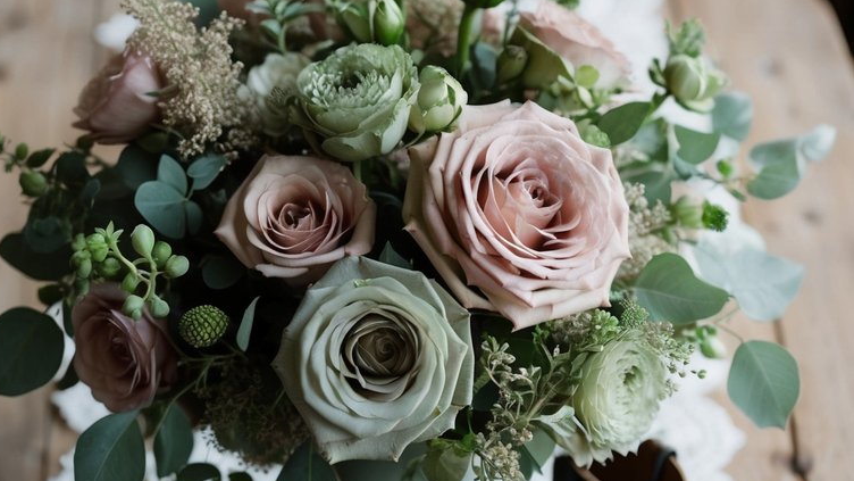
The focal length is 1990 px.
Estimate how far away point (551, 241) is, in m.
0.794
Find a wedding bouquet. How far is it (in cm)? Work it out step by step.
Location: (384, 226)
Opposite edges: (3, 255), (826, 151)
Span in pixels = sqrt((826 - 3)^2 + (255 - 151)^2) = 830 px
Actual span: about 35.2 cm
Depth = focal length * actual span / span in pixels = 1990 * 35.2 / 830 = 84.4 cm
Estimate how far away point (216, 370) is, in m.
0.869
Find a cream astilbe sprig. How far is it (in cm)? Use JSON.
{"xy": [177, 49], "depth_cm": 84.6}
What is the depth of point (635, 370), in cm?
82.0
